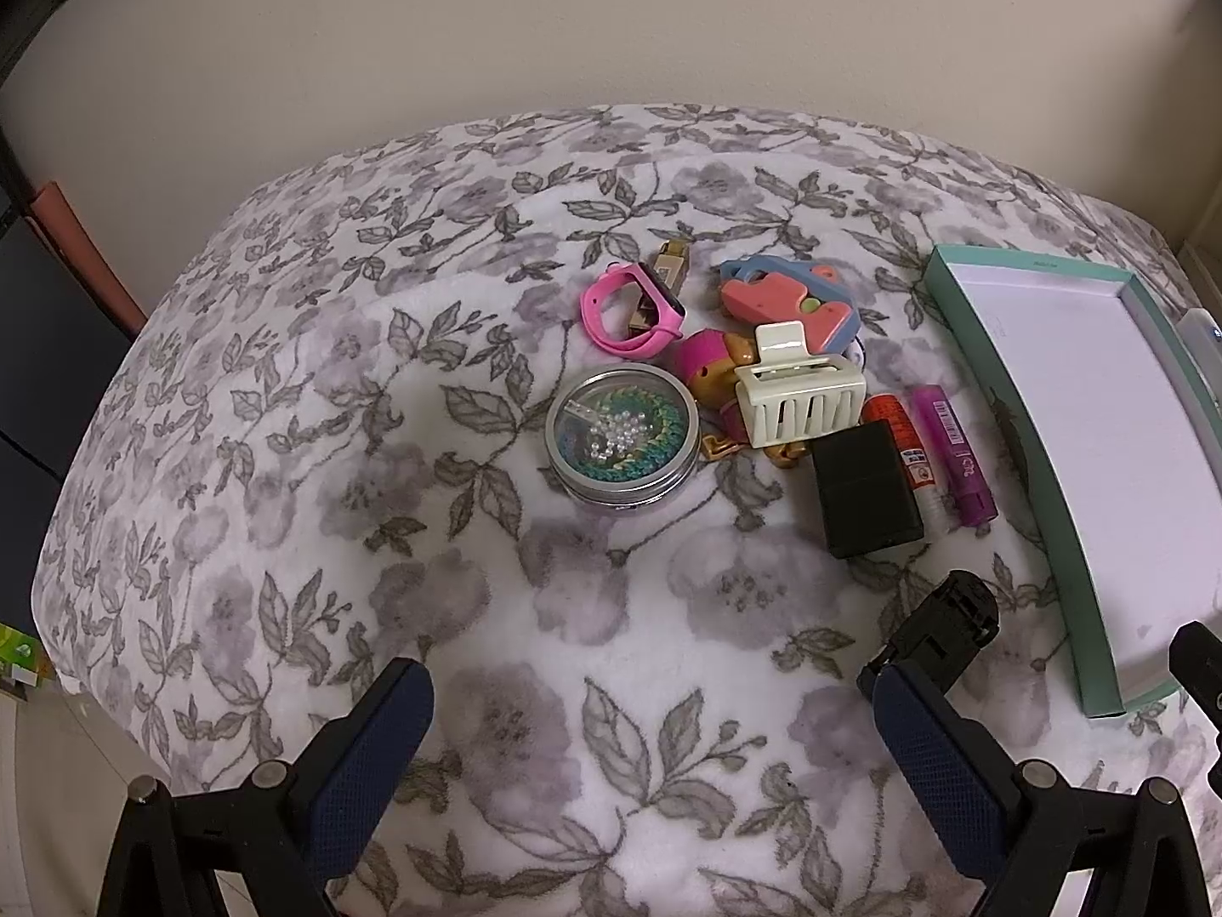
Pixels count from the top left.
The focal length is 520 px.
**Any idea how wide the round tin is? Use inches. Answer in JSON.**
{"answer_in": 2.7}

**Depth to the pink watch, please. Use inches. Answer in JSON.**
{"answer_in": 9.9}

